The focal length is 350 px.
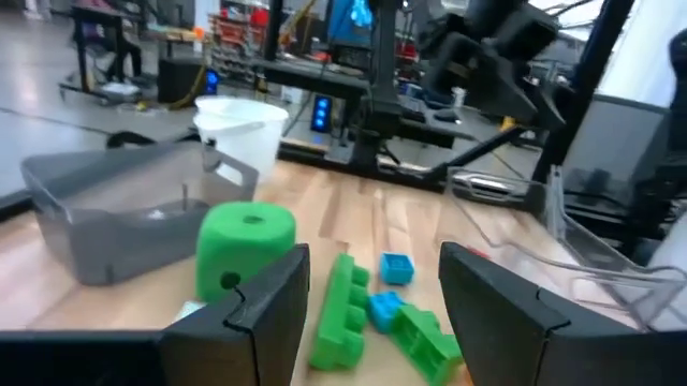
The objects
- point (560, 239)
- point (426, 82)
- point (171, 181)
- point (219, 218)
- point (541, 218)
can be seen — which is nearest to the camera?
point (219, 218)

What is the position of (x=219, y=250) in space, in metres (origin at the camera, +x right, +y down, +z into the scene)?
(-0.101, 0.043, 0.275)

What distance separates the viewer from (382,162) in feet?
2.50

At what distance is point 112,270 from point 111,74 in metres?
4.59

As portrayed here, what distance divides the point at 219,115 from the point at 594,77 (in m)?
0.64

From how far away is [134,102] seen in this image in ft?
12.55

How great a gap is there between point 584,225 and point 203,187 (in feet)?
2.38

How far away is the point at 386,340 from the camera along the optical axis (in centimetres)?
31.0

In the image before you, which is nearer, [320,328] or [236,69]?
[320,328]

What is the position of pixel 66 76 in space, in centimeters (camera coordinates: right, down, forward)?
(-348.7, -149.3, 427.5)

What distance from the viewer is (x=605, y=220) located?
0.70 m

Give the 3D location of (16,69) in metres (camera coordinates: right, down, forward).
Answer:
(-3.963, -1.533, 4.145)

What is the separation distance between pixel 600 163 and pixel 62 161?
2213mm

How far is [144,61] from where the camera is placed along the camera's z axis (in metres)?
4.35

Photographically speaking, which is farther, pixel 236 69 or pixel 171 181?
pixel 236 69

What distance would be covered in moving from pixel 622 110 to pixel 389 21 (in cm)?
168.6

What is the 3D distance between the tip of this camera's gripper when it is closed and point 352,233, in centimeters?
37.8

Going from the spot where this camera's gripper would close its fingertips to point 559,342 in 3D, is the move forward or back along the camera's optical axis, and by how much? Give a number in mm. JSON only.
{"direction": "back", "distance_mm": 53}

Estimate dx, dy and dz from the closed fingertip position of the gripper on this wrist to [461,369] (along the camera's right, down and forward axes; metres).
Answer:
(0.087, 0.128, 0.184)

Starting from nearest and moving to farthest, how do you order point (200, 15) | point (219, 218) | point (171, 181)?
point (219, 218) < point (171, 181) < point (200, 15)

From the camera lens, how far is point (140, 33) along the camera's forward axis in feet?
12.86

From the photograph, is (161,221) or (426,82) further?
(426,82)

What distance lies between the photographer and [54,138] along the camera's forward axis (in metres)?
2.66

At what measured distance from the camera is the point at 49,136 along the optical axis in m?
2.68

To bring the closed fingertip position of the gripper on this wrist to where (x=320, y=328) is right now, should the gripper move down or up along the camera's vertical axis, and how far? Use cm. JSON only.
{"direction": "down", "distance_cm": 8.2}

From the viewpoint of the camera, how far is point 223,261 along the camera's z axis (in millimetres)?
278

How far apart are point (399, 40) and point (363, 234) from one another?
409mm
